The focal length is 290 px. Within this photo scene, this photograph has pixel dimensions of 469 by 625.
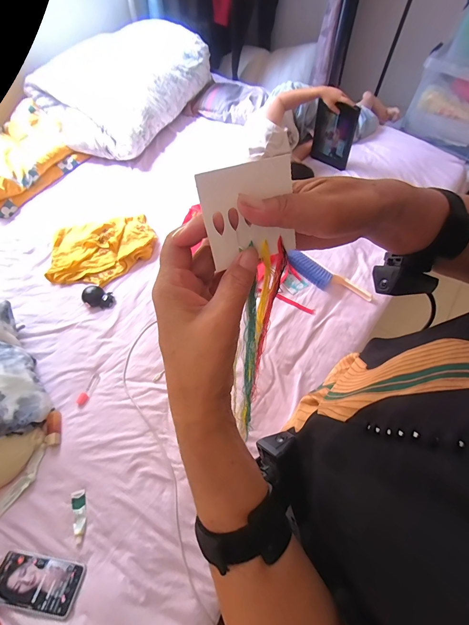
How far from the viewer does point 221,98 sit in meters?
1.494

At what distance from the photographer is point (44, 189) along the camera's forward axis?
3.903ft

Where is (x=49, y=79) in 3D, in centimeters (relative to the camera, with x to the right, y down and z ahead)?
(-82.9, -104.5, 131.2)

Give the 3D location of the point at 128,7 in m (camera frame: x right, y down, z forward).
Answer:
(-0.557, -1.610, 1.543)

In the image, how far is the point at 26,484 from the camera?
2.139 ft

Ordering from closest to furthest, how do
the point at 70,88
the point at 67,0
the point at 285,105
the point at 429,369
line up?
1. the point at 429,369
2. the point at 285,105
3. the point at 70,88
4. the point at 67,0

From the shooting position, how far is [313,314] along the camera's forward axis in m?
0.899

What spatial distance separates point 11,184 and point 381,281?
135.2 centimetres

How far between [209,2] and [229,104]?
0.570 metres

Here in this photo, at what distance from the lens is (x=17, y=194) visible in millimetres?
1121

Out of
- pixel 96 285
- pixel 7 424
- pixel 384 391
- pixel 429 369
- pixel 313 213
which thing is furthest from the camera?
pixel 96 285

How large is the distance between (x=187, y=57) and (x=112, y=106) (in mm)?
489

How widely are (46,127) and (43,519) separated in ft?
4.662

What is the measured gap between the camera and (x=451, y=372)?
0.210 m

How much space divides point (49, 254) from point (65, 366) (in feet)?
1.468

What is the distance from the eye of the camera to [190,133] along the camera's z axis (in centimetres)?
137.4

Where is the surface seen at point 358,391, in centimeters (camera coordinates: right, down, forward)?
(12.6, 8.1, 29.9)

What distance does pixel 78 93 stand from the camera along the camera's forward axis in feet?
4.114

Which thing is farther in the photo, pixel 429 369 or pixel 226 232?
pixel 429 369

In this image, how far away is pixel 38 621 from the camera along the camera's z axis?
52.5 centimetres

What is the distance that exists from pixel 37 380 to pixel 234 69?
6.262 ft

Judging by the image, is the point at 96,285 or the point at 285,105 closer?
the point at 96,285

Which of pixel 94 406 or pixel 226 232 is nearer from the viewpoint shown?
pixel 226 232
